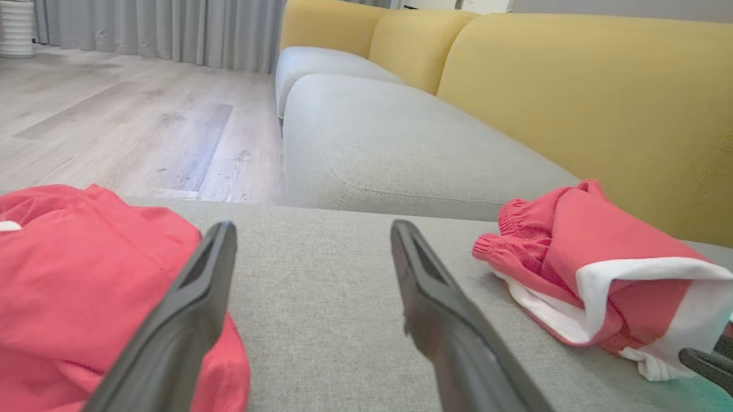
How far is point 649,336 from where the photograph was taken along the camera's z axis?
0.265 m

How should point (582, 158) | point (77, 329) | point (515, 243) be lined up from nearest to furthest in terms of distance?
1. point (77, 329)
2. point (515, 243)
3. point (582, 158)

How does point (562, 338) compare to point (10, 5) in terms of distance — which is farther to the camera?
point (10, 5)

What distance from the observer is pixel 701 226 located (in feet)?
2.414

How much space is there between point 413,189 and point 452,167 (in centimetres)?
11.4

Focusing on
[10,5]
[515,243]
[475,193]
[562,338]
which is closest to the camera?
[562,338]

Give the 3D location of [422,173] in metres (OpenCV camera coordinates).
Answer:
(0.091, -0.054, 0.671)

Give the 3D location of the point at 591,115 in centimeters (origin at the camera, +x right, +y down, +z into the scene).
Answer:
(48.3, -19.7, 91.6)

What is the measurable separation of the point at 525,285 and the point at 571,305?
0.031 meters

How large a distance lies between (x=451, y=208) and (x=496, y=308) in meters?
0.347

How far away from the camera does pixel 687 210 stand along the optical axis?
2.404 feet

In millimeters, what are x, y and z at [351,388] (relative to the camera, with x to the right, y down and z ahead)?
(-8, 98, 213)

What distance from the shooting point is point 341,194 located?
62.0 cm

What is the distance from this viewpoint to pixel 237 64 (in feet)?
11.103

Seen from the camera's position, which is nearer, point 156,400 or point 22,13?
point 156,400

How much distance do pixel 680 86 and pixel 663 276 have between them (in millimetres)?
674

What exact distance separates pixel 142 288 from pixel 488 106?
1281 millimetres

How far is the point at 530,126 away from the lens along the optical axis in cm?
109.8

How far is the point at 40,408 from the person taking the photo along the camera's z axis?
0.145 metres

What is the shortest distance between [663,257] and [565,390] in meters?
0.101

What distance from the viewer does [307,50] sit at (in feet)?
7.581

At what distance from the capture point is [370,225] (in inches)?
16.36

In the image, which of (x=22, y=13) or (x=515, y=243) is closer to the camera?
(x=515, y=243)
